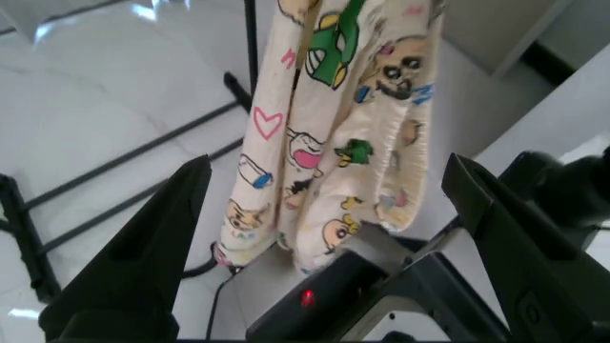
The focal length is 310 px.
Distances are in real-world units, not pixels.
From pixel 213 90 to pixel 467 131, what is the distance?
931 mm

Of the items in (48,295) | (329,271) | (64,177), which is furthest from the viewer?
(64,177)

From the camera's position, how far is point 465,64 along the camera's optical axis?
4.251 ft

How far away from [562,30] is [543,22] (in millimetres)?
109

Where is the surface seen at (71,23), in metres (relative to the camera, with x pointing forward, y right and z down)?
(1.152, -0.876, -0.571)

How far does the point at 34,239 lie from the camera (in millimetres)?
785

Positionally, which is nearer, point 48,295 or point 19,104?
point 48,295

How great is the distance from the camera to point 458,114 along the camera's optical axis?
1.164 m

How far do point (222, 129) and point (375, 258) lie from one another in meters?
0.651

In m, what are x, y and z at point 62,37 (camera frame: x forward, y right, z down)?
(1.116, -0.884, -0.501)

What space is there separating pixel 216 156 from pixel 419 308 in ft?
2.469

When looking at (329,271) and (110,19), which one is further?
(110,19)

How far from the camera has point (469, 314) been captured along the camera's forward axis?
1.256ft

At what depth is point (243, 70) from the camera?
3.770ft

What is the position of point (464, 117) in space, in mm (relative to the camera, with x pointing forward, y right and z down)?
(1162, 609, -213)

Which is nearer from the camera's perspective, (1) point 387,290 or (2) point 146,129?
(1) point 387,290

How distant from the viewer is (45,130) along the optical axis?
0.946 metres

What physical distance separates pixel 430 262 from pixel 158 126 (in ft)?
3.006

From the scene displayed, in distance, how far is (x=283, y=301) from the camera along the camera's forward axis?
56.7 cm

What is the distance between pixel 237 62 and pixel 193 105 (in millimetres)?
253

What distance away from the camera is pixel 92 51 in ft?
3.628

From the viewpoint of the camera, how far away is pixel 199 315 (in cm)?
75.8

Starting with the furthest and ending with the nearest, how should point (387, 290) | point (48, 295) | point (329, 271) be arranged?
point (48, 295) > point (329, 271) > point (387, 290)
